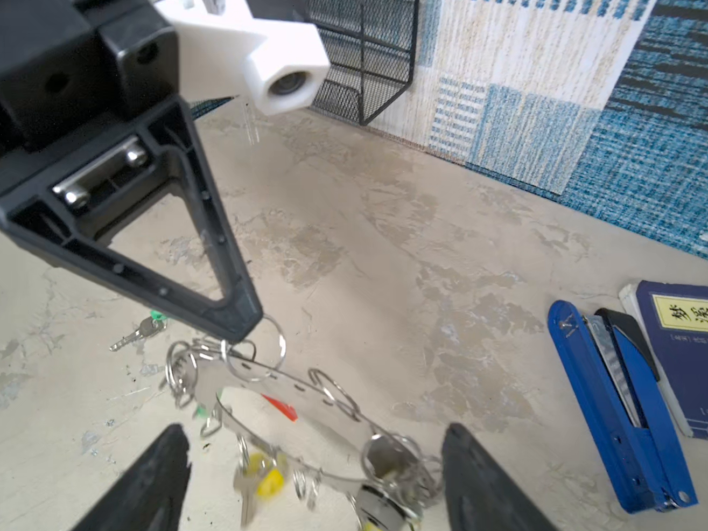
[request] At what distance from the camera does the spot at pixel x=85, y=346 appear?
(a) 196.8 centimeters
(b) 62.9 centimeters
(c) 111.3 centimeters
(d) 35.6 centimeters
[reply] (d) 35.6 centimeters
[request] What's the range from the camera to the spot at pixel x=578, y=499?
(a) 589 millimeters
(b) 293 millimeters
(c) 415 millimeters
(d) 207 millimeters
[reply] (b) 293 millimeters
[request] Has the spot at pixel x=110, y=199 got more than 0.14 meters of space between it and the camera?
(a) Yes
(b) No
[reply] (b) No
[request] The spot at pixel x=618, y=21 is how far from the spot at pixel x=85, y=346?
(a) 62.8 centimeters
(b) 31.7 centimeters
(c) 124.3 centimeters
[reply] (a) 62.8 centimeters
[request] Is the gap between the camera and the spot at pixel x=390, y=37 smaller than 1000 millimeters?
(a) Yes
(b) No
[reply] (a) Yes
